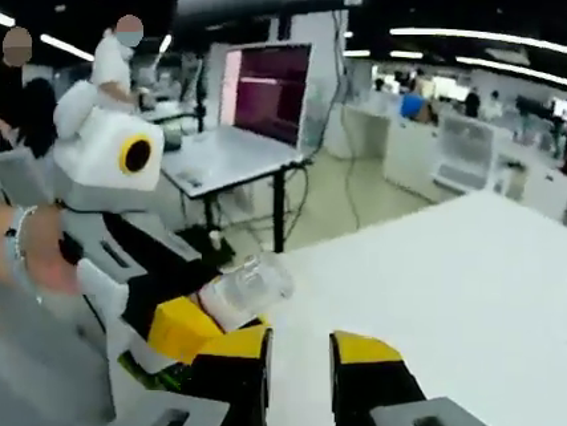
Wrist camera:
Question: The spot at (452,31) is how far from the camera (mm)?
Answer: around 3060 millimeters

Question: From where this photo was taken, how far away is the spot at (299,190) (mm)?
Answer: around 2649 millimeters

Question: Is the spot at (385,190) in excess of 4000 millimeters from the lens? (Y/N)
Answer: N

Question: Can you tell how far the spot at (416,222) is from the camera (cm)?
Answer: around 62.3 centimeters

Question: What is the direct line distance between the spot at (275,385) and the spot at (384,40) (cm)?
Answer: around 488.8 centimeters

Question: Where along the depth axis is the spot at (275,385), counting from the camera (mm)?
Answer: around 272 millimeters

